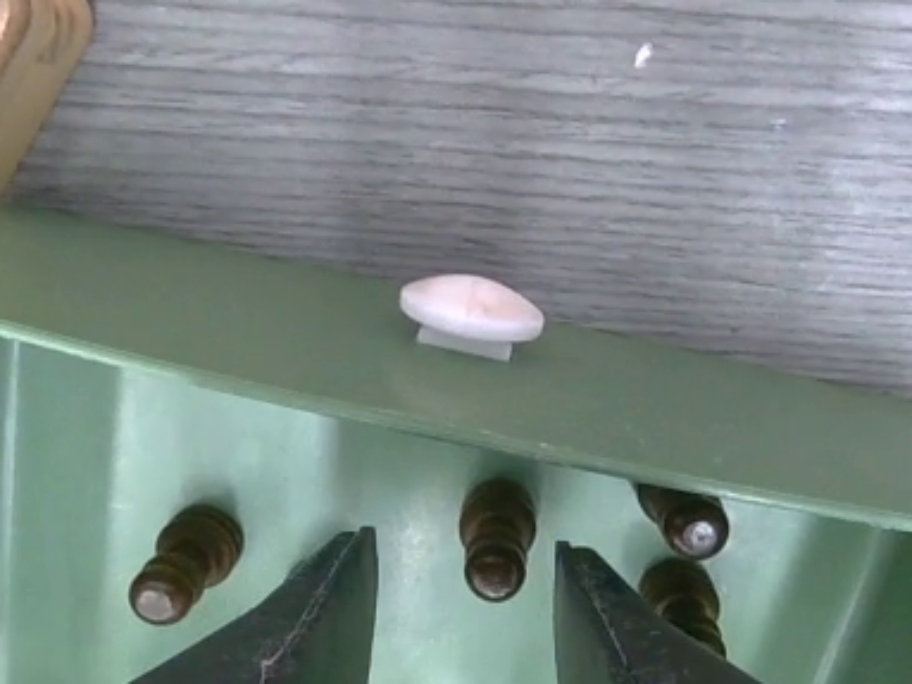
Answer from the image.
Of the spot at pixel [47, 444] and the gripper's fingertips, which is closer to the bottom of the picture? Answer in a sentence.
The gripper's fingertips are closer to the bottom edge than the spot at pixel [47, 444].
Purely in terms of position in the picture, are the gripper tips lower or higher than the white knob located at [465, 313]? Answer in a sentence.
The gripper tips are lower in the picture.
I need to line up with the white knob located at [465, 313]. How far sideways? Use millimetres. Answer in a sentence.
I'd say 1 mm right.
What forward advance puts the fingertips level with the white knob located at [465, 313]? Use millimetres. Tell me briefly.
Close to 16 mm.
